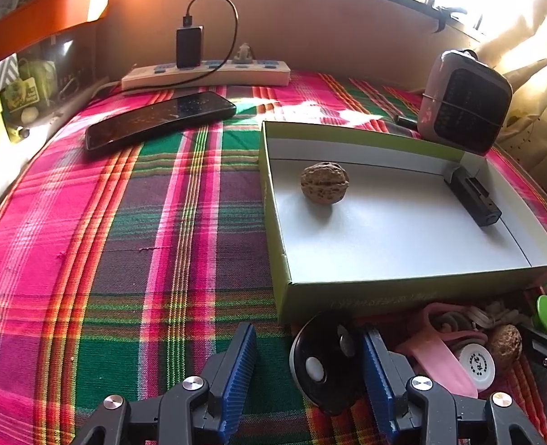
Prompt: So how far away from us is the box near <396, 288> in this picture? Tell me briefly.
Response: About 11 cm.

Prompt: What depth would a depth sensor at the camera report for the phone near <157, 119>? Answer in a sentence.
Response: It's about 25 cm away.

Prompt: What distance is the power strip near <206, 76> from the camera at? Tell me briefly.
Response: About 36 cm.

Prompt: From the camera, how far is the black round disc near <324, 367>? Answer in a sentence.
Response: It's 10 cm away.

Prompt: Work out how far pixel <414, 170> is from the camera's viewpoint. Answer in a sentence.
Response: The depth is 24 cm.

